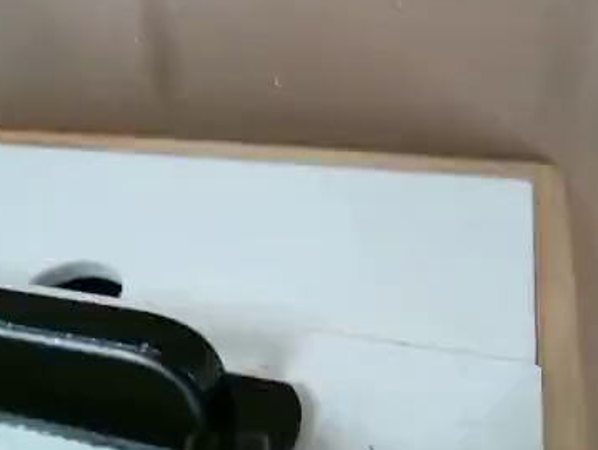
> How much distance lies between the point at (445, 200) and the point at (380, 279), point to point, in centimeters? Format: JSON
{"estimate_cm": 5.2}
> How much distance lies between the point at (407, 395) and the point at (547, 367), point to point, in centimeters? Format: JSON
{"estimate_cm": 4.2}
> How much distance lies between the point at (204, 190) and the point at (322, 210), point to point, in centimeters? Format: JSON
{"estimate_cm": 5.4}
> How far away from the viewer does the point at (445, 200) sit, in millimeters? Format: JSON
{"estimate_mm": 256}
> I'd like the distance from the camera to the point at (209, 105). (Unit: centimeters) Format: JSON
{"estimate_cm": 30.2}
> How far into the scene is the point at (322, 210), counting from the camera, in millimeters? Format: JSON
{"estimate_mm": 258}
